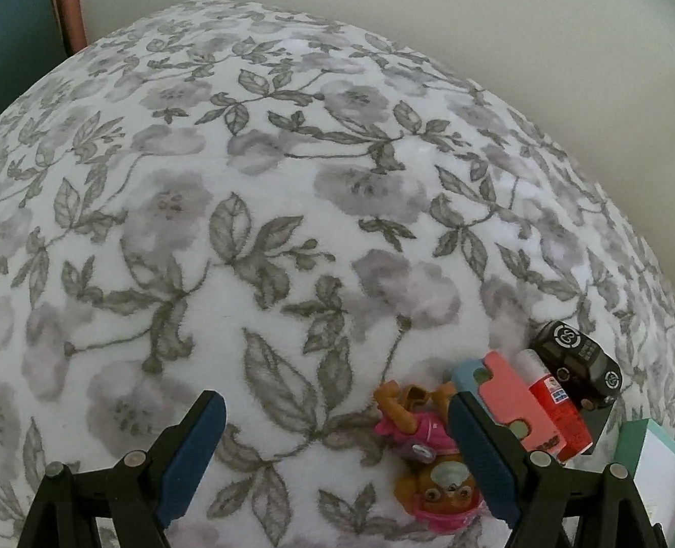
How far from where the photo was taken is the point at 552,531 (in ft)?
0.118

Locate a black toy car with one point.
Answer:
[578,368]

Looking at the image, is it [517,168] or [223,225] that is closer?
[223,225]

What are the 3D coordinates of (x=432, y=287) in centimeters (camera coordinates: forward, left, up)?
(18.4, -5.8, -0.7)

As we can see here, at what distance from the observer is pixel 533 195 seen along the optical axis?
0.798 ft

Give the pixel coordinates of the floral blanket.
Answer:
(286, 206)

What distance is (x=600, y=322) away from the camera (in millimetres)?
201

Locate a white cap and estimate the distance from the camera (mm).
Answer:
[530, 365], 160 mm

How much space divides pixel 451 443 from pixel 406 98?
11.63 inches

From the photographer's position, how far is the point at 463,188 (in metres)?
0.227

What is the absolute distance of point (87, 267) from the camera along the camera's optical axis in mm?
151

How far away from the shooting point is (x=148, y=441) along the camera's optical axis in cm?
11.9

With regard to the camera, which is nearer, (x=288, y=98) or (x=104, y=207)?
(x=104, y=207)

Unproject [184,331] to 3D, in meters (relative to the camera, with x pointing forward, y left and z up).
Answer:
(0.147, 0.080, -0.028)

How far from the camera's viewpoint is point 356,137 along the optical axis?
230 mm

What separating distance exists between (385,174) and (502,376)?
14.5 centimetres

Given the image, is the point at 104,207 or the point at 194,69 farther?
the point at 194,69

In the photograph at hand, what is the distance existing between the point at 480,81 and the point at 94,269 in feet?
1.565

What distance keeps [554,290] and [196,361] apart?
252 millimetres

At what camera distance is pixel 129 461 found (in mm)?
59
